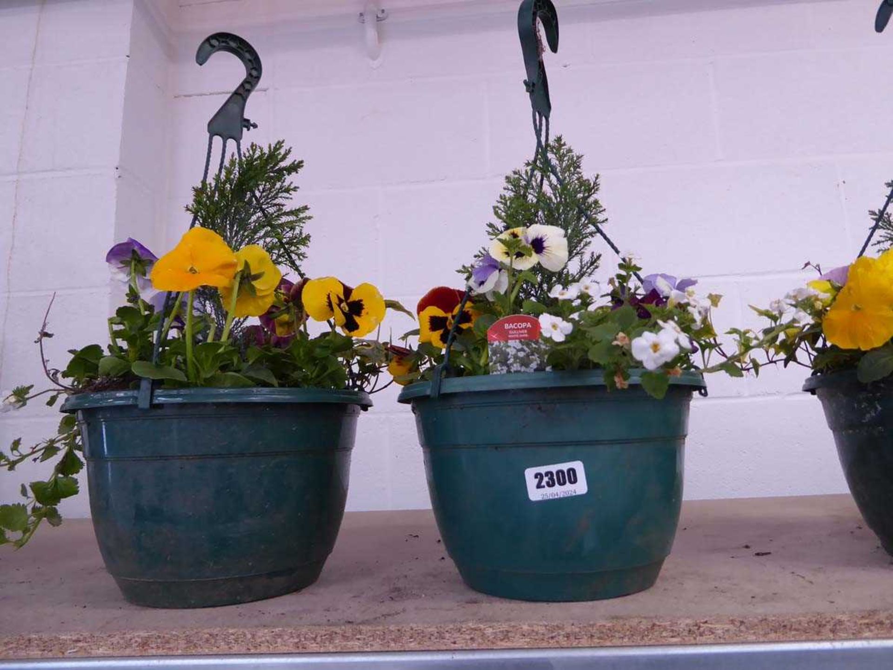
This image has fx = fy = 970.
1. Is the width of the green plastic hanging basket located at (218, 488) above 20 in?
no
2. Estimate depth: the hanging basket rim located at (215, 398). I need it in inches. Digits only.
32.1
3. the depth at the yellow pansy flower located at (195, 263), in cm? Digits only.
82.5
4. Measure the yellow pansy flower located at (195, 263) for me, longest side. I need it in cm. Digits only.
7.3
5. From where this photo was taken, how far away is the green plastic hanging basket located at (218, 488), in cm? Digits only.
82.3
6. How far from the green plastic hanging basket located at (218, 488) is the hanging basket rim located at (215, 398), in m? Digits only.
0.076
